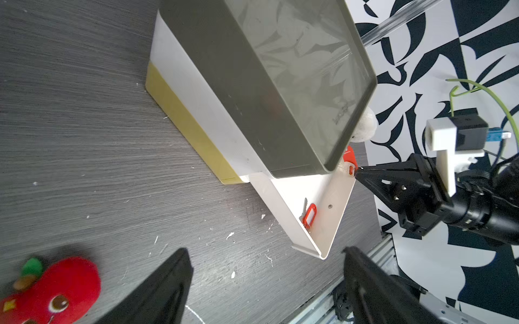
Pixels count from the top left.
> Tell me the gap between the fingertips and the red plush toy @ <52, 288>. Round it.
22 cm
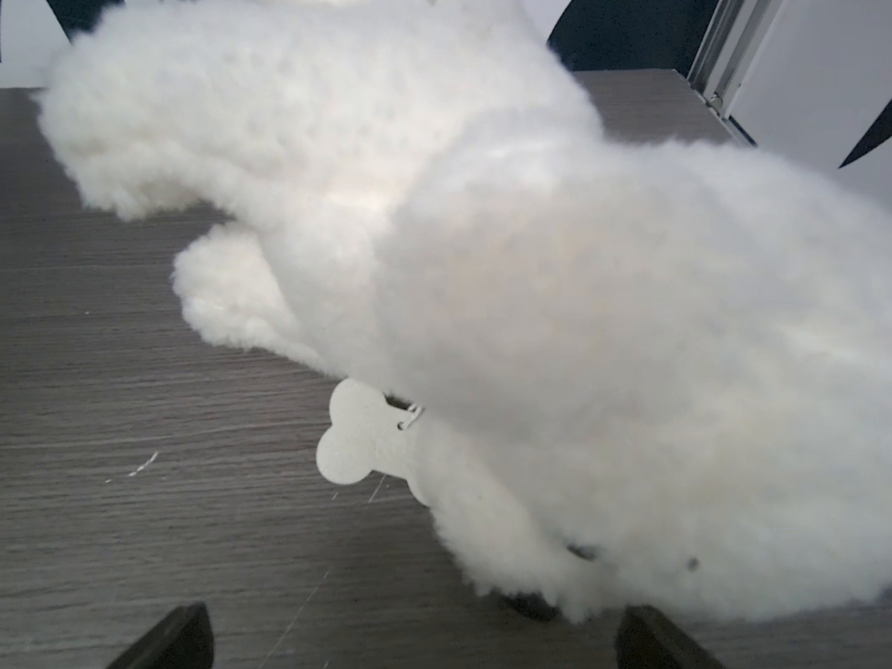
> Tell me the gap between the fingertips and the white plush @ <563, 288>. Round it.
7 cm
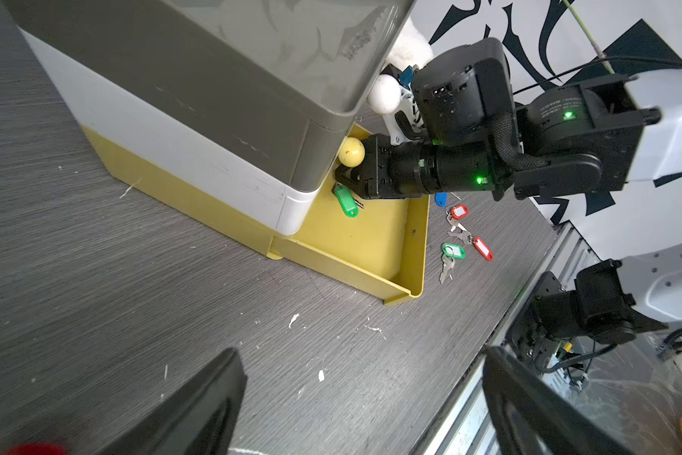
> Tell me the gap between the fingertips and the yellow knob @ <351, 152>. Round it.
20 cm
